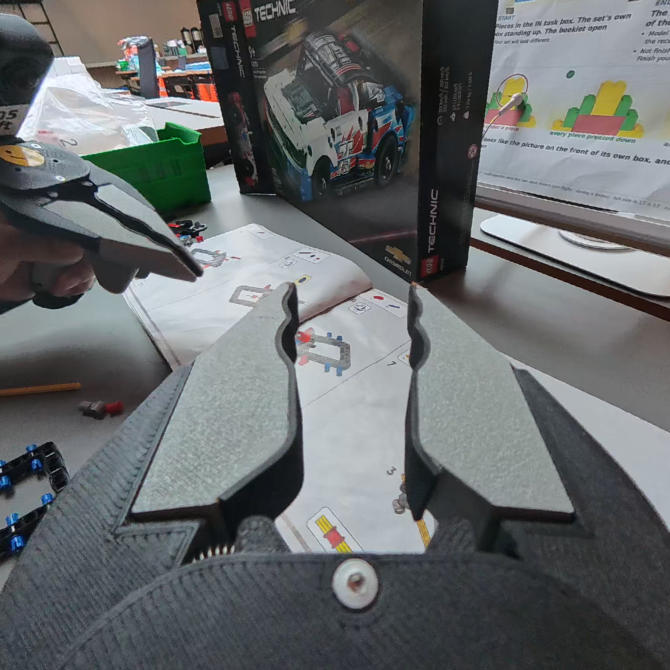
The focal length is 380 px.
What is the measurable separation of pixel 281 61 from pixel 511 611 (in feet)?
1.807

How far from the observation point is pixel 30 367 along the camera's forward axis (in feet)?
1.085

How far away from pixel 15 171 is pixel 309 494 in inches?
11.25

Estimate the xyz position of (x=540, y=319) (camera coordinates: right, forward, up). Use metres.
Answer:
(0.174, 0.309, 0.014)

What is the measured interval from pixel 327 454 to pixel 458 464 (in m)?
0.164

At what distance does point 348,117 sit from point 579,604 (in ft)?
1.351

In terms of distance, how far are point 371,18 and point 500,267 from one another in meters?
0.247

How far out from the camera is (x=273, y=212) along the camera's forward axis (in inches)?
22.66

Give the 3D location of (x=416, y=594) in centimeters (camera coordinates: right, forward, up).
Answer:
(1.1, 5.0, -3.3)

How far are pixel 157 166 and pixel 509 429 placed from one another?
64.1 cm

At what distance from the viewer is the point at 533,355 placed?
0.277m

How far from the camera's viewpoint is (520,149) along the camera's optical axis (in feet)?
1.117

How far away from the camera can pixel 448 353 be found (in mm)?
97

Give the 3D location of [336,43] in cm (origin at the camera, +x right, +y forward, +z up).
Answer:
(0.2, 34.1, 27.0)

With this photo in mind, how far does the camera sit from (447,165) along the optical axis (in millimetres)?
308

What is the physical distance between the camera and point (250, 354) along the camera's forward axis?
9.8 cm

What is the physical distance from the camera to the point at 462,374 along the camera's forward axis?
0.090m

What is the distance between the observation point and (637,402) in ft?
0.768
